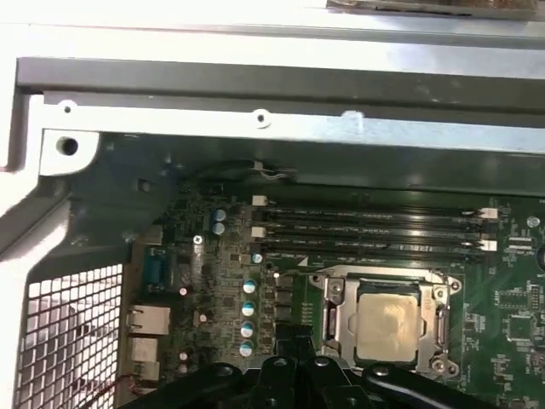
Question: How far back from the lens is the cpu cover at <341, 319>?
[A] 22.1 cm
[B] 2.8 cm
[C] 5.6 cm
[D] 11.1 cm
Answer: A

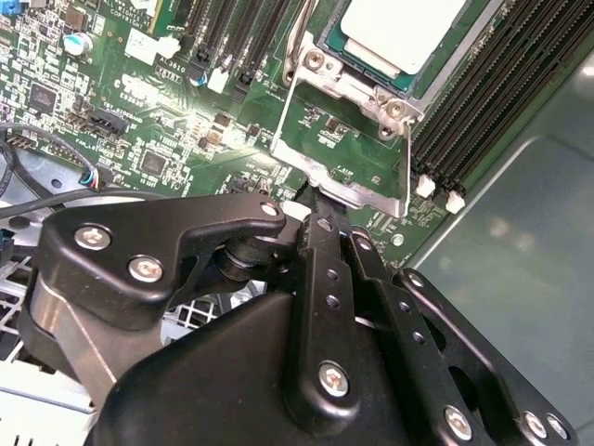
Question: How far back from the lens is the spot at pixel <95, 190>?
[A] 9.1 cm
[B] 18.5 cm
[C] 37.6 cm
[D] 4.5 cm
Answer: B

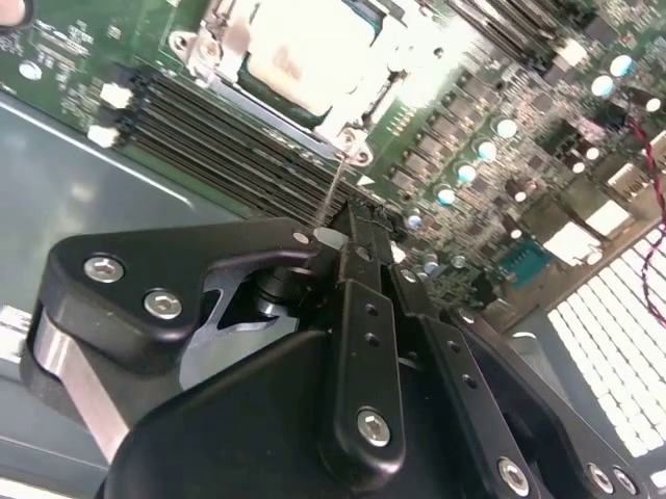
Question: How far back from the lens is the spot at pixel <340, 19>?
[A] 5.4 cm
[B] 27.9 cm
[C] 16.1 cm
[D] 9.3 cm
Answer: C

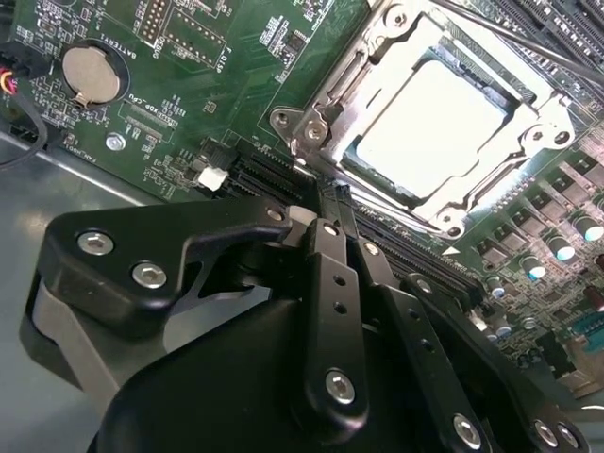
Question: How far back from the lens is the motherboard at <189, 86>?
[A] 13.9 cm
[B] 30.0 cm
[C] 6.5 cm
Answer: A

